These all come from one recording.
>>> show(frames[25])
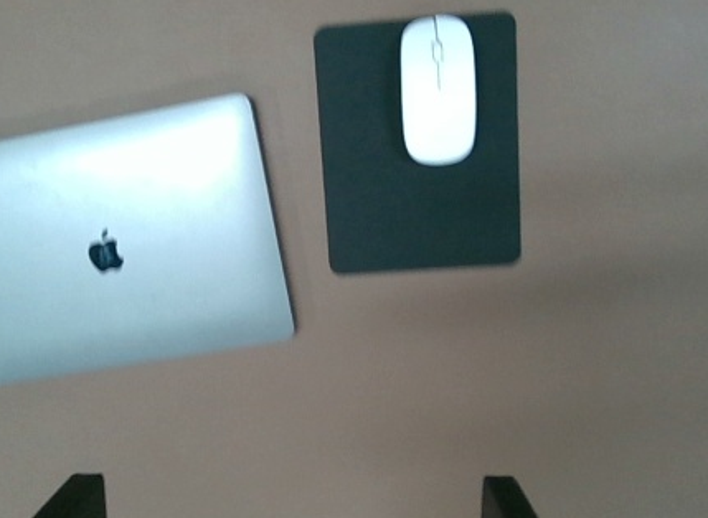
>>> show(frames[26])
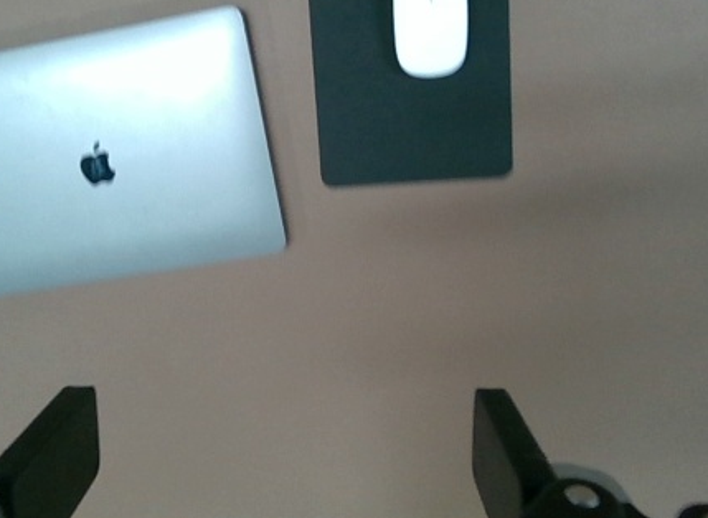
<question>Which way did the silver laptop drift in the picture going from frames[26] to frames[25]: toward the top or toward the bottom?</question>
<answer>toward the bottom</answer>
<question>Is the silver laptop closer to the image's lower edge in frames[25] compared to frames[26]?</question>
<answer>yes</answer>
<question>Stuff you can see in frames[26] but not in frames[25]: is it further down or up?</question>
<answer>down</answer>
